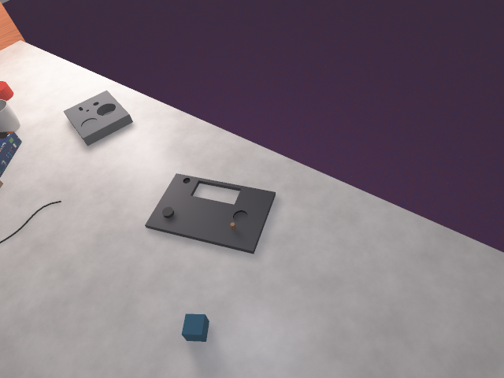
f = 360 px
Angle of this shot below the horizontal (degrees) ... 50
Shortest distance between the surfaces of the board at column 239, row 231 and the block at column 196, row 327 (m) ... 0.120
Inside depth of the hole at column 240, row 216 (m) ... 0.005
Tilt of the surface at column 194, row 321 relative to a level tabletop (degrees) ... 0
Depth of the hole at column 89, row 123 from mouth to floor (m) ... 0.003
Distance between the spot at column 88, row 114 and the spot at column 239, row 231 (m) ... 0.492
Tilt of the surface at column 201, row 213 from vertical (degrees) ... 90
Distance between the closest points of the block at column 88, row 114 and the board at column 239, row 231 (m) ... 0.221
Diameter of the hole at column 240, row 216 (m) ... 0.025
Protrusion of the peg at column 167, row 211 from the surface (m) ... 0.007
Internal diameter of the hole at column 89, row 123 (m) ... 0.037
